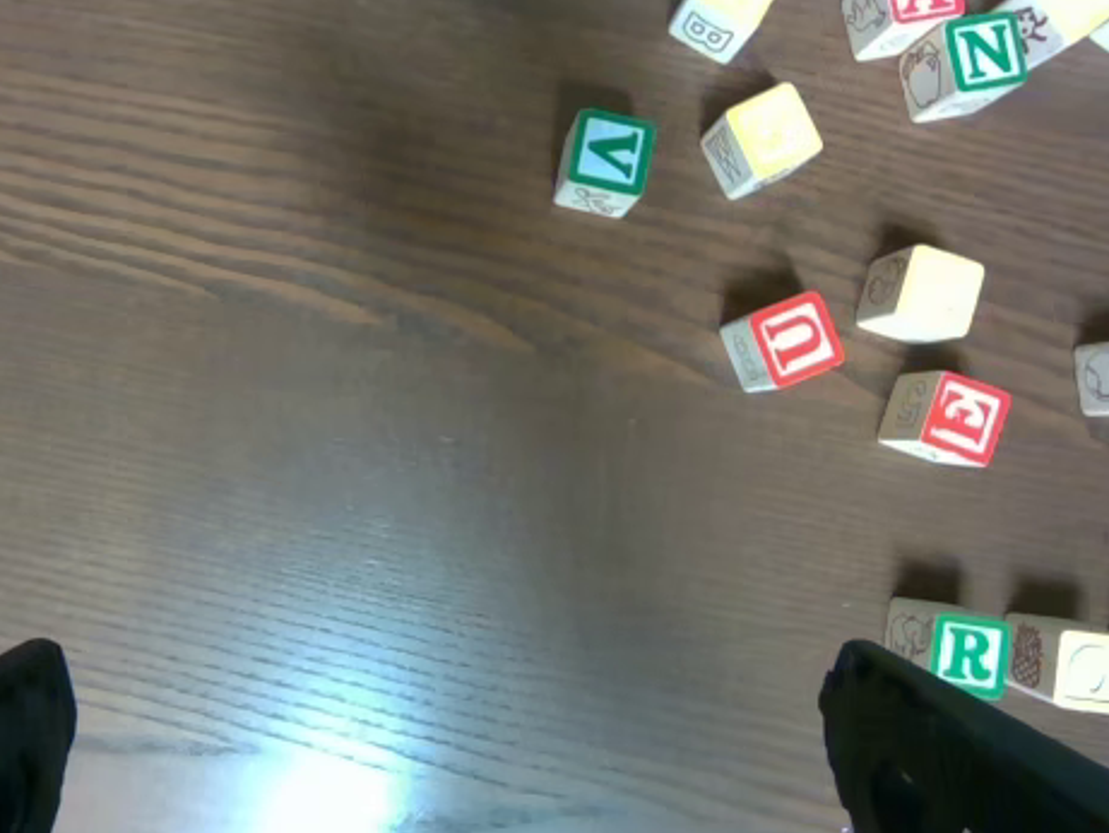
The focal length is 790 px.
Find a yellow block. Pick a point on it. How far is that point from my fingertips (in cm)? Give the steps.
Where the fingertips would meet: at (433, 688), depth ≈ 9.5 cm
Yellow block: at (768, 119), depth ≈ 29.9 cm
Forward = object depth − fingertip depth = 29.9 − 9.5 = 20.4 cm
Right of the fingertips ≈ 12.7 cm
Down from the fingertips ≈ -14.6 cm
Total distance = √(forward² + right² + down²) = √(20.4² + 12.7² + (-14.6)²) = 28.1 cm
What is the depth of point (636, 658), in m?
0.323
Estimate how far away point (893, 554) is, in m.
0.326
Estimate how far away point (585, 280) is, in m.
0.327
